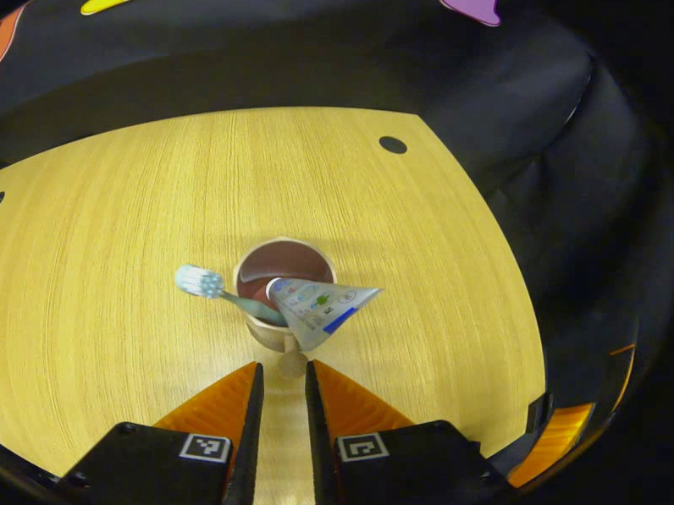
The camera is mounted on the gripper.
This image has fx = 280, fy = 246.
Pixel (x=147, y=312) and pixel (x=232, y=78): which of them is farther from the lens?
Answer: pixel (x=232, y=78)
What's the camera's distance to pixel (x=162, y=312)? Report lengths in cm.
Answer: roughly 22 centimetres
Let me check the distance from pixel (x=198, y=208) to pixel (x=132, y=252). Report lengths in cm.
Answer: roughly 10 centimetres
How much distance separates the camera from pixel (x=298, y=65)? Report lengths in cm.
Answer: roughly 32 centimetres
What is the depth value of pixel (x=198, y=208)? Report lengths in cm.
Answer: roughly 29 centimetres
